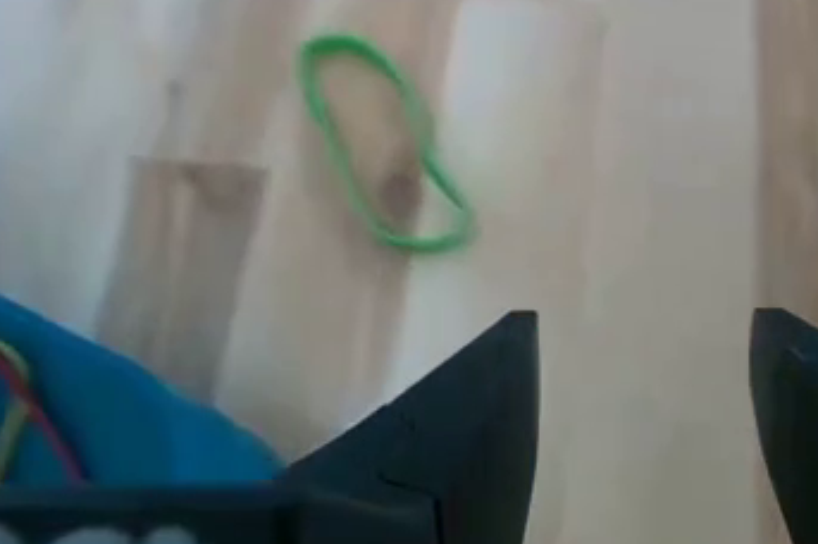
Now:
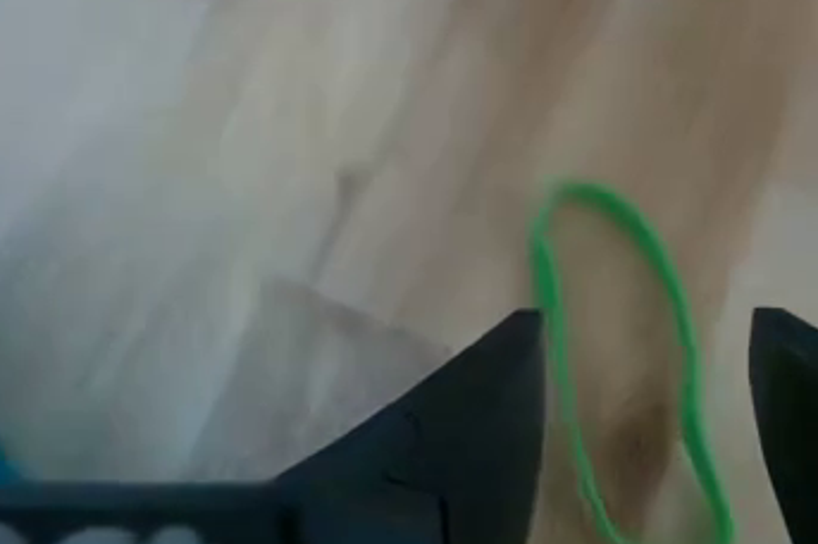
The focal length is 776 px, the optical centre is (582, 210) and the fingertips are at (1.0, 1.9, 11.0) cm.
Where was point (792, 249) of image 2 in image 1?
[486, 42]
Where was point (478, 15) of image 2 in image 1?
out of view
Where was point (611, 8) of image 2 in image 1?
out of view
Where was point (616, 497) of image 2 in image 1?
[392, 220]
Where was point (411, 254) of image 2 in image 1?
[225, 117]
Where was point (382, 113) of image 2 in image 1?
[186, 38]
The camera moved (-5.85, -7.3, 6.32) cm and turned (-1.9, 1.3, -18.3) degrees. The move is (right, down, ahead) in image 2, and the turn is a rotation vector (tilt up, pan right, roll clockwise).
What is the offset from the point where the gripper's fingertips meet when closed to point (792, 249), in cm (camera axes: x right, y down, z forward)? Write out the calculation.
Match in image 1: (486, 42)
Lens distortion: small
Without the rotation = (486, 42) rotated by (1.9, -1.3, 18.3) degrees = (530, -10)
Shift in x = 530 − 792 = -262 px
Pixels from centre = 530 − 582 = -52 px
Depth = (focal length × move right − pixels from centre × move ahead) / shift = (776 × (-5.85) − (-52) × 6.32) / (-262) = (-4539.6 − (-328.64)) / (-262) = -4210.96 / (-262) = 16.1 cm
Right of the camera = (x − centre x) × depth / focal length = (792 − 582) × 16.1 / 776 = 4.4 cm
Down from the camera = (y − centre y) × depth / focal length = (249 − 210) × 16.1 / 776 = 0.8 cm
From the fingertips = (right, down, depth) − fingertips = (4.4, 0.8, 16.1) − (1.0, 1.9, 11.0) = (3.4, -1.1, 5.1) cm
Between the fingers? no
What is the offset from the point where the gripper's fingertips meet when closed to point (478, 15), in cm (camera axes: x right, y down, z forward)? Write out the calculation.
Match in image 1: out of view, so can't triangulate
Depth by eye ≈ 17.3 cm
Right of the camera = (x − centre x) × depth / focal length = (478 − 582) × 17.3 / 776 = -2.3 cm
Down from the camera = (y − centre y) × depth / focal length = (15 − 210) × 17.3 / 776 = -4.3 cm
From the fingertips = (right, down, depth) − fingertips = (-2.3, -4.3, 17.3) − (1.0, 1.9, 11.0) = (-3.3, -6.2, 6.3) cm
Between the fingers? no
